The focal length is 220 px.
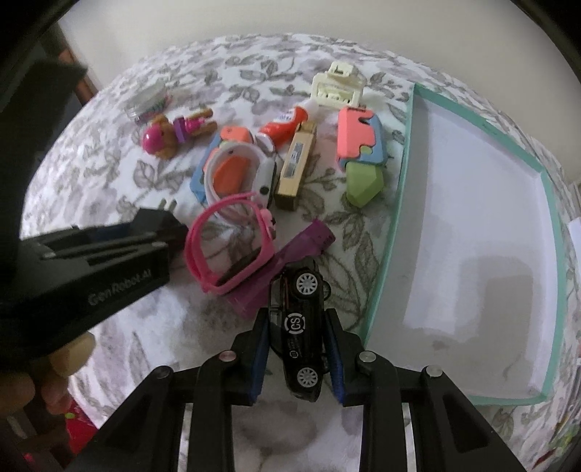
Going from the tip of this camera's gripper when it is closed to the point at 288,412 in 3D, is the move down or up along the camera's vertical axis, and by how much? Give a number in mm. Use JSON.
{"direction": "down", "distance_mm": 65}

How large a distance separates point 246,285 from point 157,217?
8.5cm

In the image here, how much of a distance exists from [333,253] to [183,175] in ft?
0.496

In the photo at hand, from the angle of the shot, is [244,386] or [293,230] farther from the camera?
[293,230]

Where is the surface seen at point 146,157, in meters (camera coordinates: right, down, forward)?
(-0.168, -0.112, 0.194)

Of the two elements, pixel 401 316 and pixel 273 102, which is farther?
pixel 273 102

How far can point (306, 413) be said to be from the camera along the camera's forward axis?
4.70 inches

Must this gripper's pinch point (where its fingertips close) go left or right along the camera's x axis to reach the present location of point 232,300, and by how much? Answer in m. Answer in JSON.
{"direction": "left", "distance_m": 0.041}

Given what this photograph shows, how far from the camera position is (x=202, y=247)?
158 mm

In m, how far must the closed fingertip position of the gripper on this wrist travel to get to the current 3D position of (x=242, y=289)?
0.038

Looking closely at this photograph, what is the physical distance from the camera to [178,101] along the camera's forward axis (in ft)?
0.744

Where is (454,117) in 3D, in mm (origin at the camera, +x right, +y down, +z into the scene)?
(195, -170, 181)

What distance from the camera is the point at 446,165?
168mm

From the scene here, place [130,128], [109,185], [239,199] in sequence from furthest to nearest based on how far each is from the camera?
[130,128]
[109,185]
[239,199]

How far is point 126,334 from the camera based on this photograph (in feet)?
0.453

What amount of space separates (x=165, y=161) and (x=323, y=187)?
0.165 metres

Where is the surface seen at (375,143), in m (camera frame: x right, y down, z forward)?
(0.066, -0.092, 0.158)

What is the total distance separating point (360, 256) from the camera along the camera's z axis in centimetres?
15.0

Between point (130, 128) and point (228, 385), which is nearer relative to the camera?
point (228, 385)

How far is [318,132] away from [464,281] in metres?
0.181

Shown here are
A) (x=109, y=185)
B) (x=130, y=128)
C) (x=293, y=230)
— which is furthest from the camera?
(x=130, y=128)

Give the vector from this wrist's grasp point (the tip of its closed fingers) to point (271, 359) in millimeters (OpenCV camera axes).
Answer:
(-16, 30, 3)

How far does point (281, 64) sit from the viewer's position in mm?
237

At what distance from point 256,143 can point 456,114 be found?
242 mm

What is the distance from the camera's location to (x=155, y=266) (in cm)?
8.1

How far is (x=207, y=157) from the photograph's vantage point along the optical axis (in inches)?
6.36

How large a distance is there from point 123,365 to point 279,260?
161 mm
